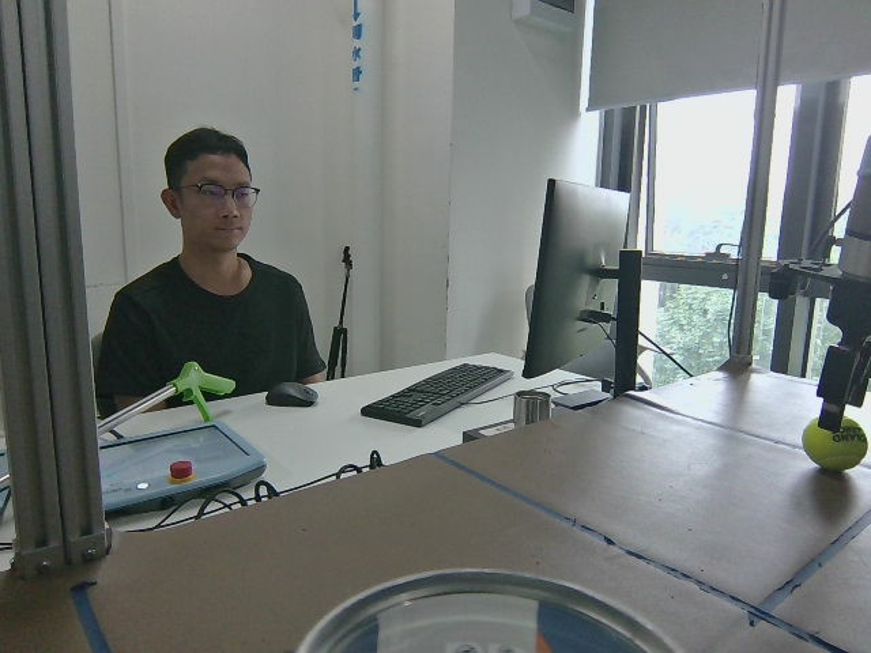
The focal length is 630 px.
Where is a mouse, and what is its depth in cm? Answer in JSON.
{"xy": [289, 393], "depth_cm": 129.3}
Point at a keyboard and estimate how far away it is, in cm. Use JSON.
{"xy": [440, 393], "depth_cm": 134.2}
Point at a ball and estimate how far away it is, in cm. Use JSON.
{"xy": [841, 449], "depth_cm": 73.2}
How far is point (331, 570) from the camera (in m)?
0.523
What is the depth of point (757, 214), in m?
1.203
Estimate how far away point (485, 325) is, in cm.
260.4
